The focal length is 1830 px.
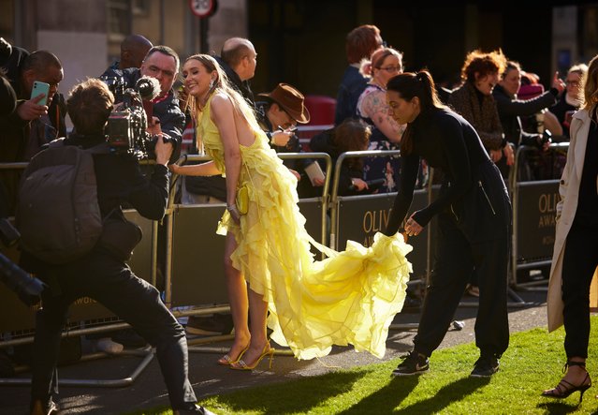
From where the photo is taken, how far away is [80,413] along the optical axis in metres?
10.6

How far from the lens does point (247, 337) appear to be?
492 inches

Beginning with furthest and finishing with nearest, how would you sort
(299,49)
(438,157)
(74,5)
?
(299,49) > (74,5) > (438,157)

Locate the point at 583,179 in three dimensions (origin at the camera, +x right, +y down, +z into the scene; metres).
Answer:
(1.66, -0.16, 10.67)

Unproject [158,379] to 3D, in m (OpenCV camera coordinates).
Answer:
(-0.91, 1.12, 11.91)

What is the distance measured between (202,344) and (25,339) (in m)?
1.99

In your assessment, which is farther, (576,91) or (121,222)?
(576,91)

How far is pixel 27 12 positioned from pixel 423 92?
59.5 ft

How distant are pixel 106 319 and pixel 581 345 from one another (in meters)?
3.69

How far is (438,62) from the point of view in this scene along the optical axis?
148ft

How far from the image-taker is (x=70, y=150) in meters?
9.42

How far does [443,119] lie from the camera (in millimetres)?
11356

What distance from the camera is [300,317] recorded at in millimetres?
11587

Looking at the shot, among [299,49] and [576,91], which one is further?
[299,49]

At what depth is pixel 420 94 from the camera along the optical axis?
1144 cm

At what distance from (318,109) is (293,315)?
21142mm

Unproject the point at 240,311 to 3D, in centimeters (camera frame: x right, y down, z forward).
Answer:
(-39, 70, 1240)

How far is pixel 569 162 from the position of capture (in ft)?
35.4

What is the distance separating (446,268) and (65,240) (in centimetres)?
341

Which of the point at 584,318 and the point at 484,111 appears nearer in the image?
the point at 584,318

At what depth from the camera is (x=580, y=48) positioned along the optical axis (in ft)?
188

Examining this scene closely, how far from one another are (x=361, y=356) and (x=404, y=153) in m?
1.96

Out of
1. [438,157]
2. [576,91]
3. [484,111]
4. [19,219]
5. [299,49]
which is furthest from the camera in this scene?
[299,49]
